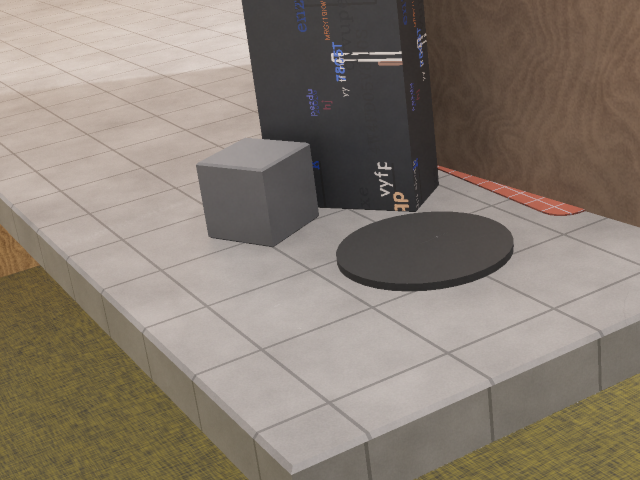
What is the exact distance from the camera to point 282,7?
1.871 feet

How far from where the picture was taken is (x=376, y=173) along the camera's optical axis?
58.8cm

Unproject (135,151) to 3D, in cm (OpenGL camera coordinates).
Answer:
(-13.0, 6.2, -75.9)

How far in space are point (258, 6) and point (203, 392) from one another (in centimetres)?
23.1

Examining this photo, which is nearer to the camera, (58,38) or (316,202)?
(316,202)

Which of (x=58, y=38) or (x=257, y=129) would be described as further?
(x=58, y=38)

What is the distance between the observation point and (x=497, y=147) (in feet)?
1.973

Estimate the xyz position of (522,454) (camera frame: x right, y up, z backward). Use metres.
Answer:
(0.274, -0.290, -1.458)

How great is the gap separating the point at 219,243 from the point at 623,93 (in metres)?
0.222

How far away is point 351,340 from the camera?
46.2 cm

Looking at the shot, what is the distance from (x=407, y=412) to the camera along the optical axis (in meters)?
0.404

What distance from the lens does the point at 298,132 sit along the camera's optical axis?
59.7cm

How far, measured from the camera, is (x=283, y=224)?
1.872 feet

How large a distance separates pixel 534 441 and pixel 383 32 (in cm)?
103.9

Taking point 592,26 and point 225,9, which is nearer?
point 592,26

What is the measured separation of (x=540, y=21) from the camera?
0.544 meters

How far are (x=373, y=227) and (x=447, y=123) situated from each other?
0.101m
